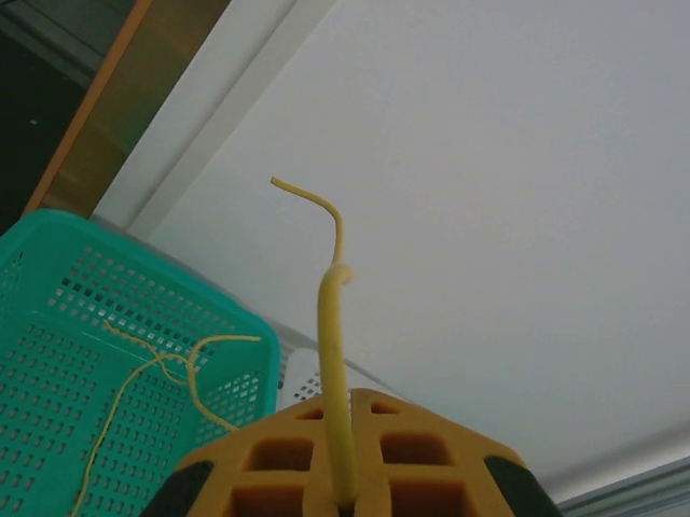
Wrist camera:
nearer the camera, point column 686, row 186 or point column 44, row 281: point column 44, row 281
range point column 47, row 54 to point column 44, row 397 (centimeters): 203
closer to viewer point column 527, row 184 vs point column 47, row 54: point column 527, row 184
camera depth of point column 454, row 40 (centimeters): 36
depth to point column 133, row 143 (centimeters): 41
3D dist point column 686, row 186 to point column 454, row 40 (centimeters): 31
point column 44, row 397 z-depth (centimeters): 36
